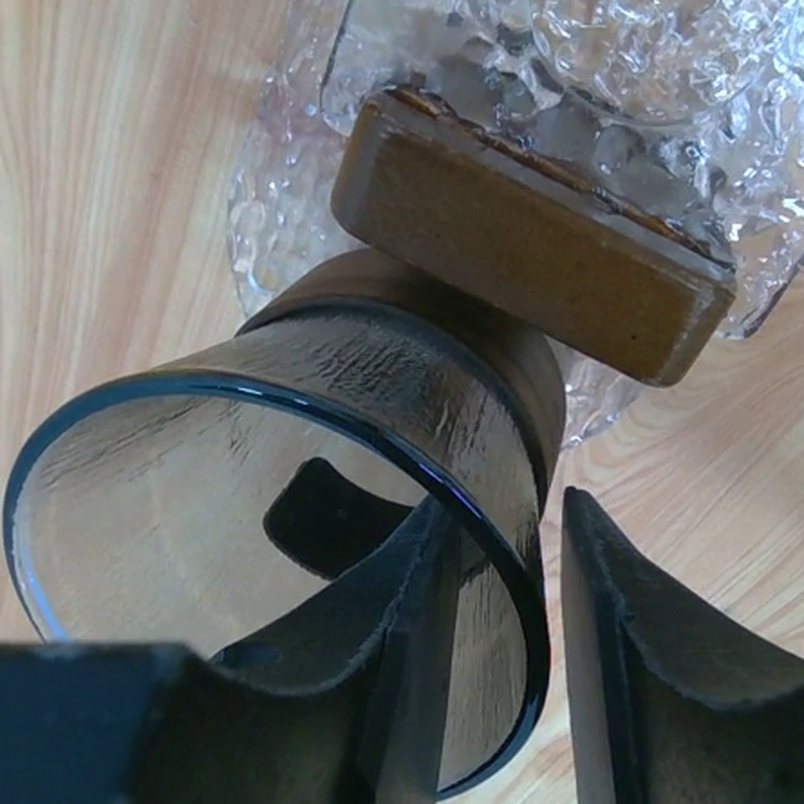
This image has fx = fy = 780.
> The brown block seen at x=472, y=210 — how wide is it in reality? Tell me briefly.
Approximately 2.2 cm.
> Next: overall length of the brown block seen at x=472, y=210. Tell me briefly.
Around 5.8 cm long.
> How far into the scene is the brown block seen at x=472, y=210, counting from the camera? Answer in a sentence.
I'd estimate 10.8 cm.
